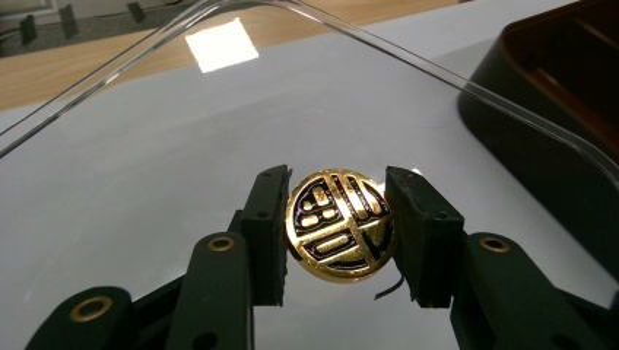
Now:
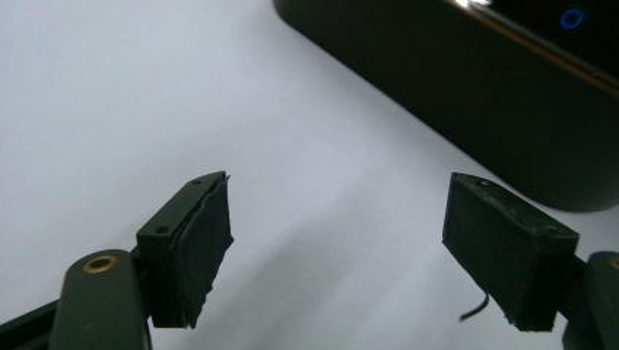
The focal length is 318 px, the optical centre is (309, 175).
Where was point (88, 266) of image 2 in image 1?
on the gripper
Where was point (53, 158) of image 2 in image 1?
hidden
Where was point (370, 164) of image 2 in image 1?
hidden
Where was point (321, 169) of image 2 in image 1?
hidden
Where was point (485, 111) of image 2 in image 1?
out of view
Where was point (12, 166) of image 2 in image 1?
hidden
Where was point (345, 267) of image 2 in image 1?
out of view
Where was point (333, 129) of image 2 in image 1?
hidden
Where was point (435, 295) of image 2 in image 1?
out of view
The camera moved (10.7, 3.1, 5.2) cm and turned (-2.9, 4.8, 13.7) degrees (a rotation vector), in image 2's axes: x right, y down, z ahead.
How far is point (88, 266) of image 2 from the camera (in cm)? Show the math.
Match in image 1: it moves with the camera, so can't triangulate
Depth by eye ≈ 6.2 cm
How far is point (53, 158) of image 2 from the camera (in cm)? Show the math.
Match in image 1: hidden, so can't triangulate
Depth by eye ≈ 15.2 cm
